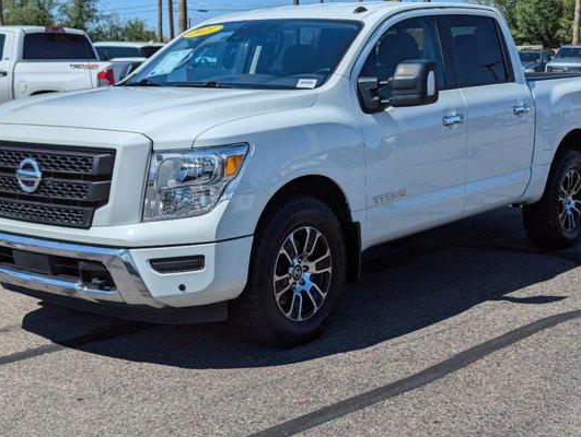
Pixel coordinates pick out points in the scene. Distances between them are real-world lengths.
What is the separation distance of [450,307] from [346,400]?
178 centimetres

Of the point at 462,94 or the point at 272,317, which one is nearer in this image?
the point at 272,317

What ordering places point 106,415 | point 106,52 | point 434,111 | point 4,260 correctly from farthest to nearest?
point 106,52, point 434,111, point 4,260, point 106,415

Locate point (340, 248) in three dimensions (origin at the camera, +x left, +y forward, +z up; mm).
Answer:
(-292, 5249, -174)

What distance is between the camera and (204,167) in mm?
4503

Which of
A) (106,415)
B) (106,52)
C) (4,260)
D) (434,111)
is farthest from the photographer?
(106,52)

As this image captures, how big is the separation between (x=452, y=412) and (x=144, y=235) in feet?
5.54

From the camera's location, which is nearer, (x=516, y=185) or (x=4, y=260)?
(x=4, y=260)

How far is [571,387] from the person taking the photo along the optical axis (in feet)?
14.6

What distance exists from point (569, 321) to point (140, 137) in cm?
284

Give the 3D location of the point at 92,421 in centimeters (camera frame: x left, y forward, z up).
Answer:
(89, 410, -92)

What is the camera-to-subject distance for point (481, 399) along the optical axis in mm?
4305

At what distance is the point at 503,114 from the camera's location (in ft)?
21.5

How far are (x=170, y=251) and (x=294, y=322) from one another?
3.07 ft

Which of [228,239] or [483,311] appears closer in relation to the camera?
[228,239]

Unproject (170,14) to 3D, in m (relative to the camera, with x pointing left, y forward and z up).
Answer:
(6.86, 51.62, 11.64)

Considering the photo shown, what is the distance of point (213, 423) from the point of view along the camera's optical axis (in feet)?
13.3

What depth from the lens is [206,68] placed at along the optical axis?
5995mm

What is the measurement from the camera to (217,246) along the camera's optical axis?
177 inches

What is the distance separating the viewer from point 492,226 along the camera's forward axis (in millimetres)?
8660

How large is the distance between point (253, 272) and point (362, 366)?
0.76 metres

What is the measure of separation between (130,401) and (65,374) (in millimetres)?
559

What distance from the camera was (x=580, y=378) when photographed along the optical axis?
15.0 ft
